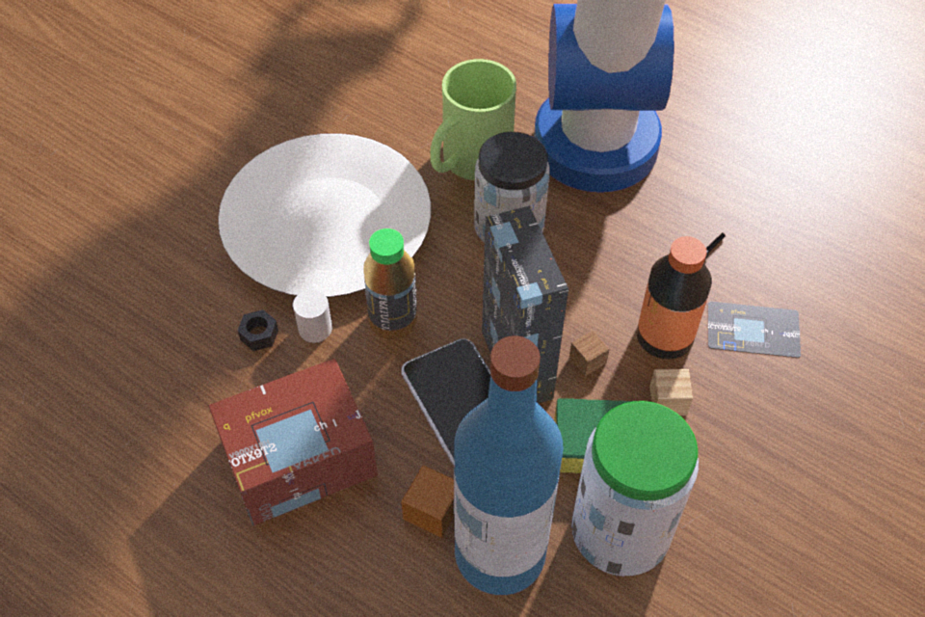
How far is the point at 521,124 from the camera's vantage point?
1.209m

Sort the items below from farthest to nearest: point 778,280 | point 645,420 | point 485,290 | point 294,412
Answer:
point 778,280, point 485,290, point 294,412, point 645,420

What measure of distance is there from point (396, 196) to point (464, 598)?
0.426 metres

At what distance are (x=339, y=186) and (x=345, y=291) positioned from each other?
5.91 inches

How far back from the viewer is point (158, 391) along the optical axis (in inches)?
39.95

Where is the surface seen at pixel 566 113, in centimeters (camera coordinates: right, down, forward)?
(10.6, -19.9, 113.2)

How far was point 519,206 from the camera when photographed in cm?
104.7

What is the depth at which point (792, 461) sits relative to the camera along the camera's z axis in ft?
3.201

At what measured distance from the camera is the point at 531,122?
1211 millimetres

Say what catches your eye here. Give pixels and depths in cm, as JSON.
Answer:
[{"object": "bottle", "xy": [389, 285], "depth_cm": 98.0}, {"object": "plate", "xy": [320, 211], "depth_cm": 113.3}]

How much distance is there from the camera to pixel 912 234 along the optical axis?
3.683 feet

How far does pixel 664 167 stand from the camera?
117.4cm

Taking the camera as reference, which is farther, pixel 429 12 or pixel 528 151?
pixel 429 12

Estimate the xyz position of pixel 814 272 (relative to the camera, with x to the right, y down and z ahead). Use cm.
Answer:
(34.7, -3.6, 109.5)

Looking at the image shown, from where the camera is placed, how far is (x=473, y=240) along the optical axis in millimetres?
1117

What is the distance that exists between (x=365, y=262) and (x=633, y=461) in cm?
31.7

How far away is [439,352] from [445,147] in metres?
0.243

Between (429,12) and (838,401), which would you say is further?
(429,12)
